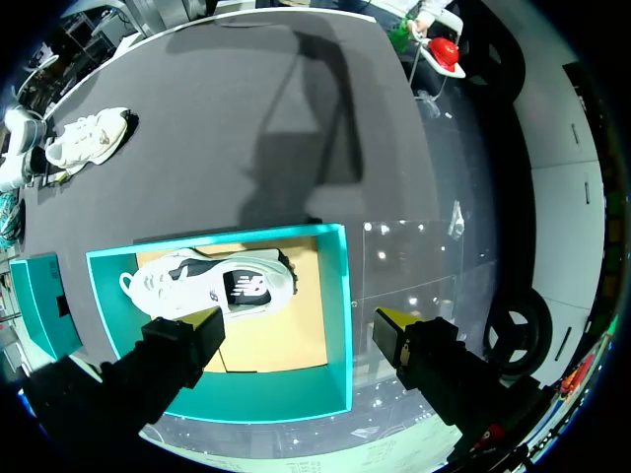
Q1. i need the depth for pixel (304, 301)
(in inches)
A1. 14.1 inches.

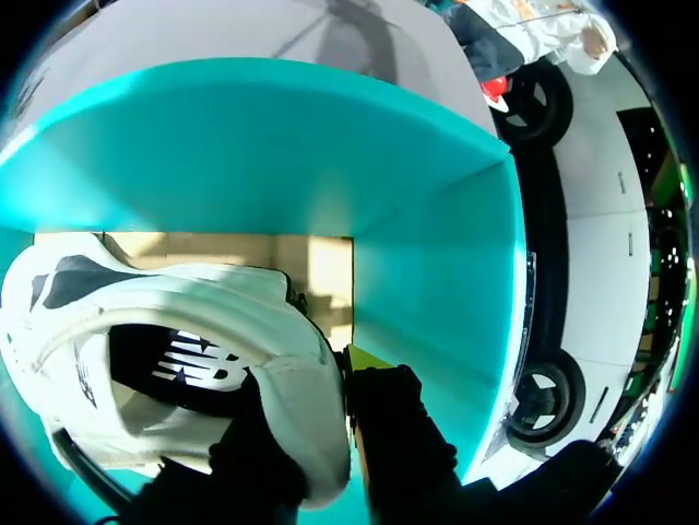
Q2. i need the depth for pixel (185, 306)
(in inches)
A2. 2.5 inches.

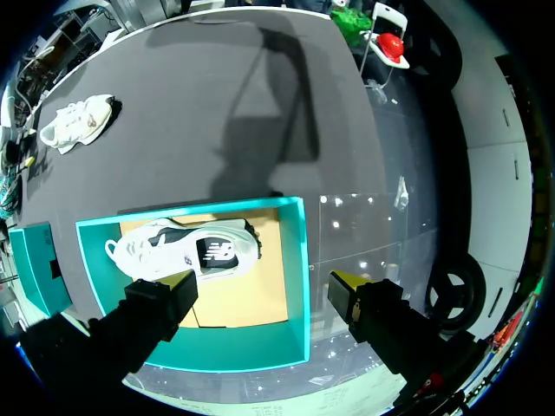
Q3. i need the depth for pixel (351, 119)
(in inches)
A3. 14.8 inches.

